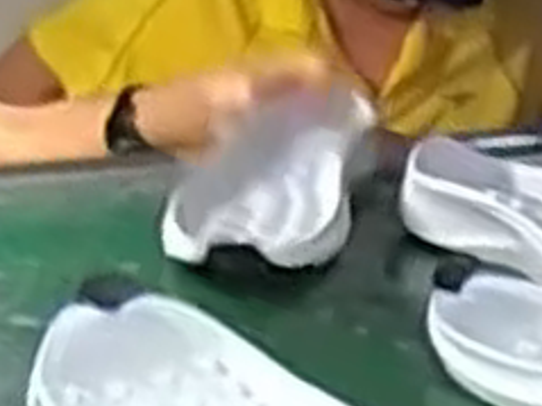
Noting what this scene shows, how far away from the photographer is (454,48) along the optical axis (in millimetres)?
1792

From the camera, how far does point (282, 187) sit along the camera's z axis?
3.309ft

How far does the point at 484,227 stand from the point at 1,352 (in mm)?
297

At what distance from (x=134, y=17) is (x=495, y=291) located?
1078mm

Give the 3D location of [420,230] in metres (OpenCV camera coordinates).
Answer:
(0.088, 0.016, 0.961)

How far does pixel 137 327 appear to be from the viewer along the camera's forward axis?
2.397 feet

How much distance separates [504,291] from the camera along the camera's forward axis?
794mm

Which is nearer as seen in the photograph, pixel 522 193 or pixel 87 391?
pixel 87 391

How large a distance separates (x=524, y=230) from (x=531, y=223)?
1.1 cm

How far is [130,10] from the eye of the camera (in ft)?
5.93

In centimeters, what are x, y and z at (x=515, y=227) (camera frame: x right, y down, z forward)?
(13.8, 1.4, 91.6)

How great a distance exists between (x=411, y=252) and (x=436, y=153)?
0.226ft

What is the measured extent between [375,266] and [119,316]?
0.26 metres

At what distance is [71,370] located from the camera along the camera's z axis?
69.4 centimetres

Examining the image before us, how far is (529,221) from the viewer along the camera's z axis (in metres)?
0.92

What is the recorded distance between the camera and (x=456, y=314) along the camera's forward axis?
0.77 metres

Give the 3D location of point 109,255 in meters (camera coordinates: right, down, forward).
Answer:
(-0.089, 0.030, 0.934)

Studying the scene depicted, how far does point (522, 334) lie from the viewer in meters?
0.76

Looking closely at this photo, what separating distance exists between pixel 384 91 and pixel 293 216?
818 millimetres
